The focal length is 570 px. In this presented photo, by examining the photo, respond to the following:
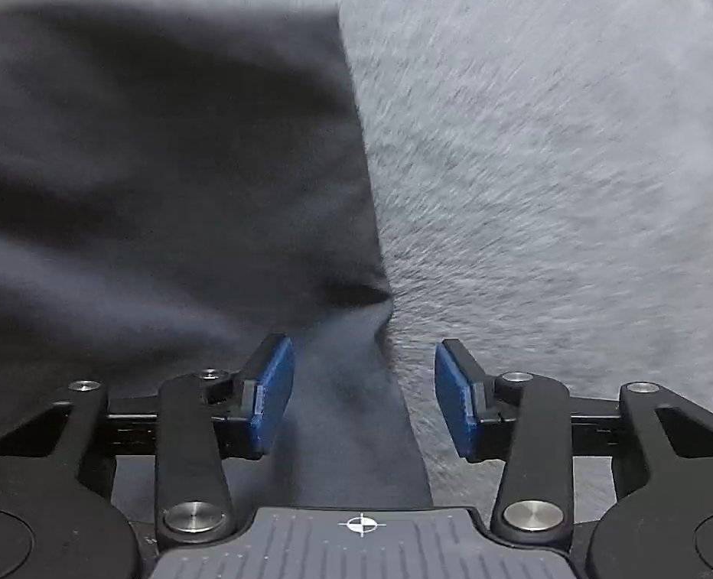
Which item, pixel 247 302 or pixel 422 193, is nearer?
pixel 247 302

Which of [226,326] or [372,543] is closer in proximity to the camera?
[372,543]

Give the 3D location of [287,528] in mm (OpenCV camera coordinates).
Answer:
(-8, 29, 65)

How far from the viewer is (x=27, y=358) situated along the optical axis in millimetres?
148

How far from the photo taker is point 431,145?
25.7 cm

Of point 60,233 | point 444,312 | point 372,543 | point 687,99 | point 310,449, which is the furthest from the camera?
point 687,99

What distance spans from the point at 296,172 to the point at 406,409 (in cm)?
9.9

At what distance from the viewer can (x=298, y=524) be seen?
66mm

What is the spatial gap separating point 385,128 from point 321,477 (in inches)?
5.96

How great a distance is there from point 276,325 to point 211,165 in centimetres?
5.9

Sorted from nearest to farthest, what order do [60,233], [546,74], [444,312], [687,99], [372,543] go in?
[372,543]
[60,233]
[444,312]
[546,74]
[687,99]

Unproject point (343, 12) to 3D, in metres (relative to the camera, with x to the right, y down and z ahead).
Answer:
(-0.006, -0.132, 0.251)

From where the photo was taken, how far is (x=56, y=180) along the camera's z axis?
15.6 centimetres

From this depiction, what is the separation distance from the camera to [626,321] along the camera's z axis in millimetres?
294

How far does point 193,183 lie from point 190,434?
0.385ft

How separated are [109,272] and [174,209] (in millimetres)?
30

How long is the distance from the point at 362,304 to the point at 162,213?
8.0cm

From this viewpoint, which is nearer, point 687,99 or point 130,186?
point 130,186

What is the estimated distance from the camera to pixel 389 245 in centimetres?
23.8

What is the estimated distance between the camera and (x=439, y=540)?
0.063 meters

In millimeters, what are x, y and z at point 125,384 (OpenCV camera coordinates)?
(-70, 31, 165)

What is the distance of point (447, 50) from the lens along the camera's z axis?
0.276m

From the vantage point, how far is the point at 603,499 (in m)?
0.250
